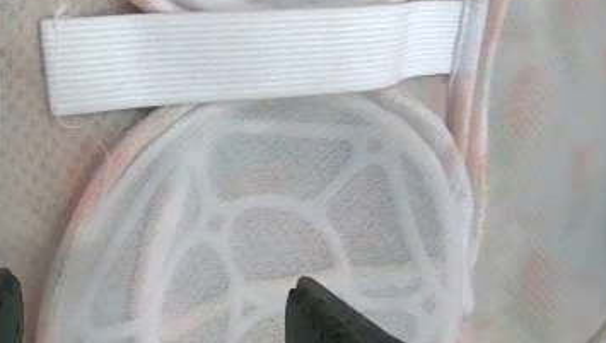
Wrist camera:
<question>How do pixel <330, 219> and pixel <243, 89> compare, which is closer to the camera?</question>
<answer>Pixel <243, 89></answer>
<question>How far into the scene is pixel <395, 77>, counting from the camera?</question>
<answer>235 millimeters</answer>
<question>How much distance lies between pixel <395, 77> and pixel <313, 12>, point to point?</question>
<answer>38 millimeters</answer>
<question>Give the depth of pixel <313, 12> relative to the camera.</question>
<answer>211 millimeters</answer>
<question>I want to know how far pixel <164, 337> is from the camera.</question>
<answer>212 millimeters</answer>
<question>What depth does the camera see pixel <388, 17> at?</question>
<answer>228 millimeters</answer>
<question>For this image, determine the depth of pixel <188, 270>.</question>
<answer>212 millimeters</answer>
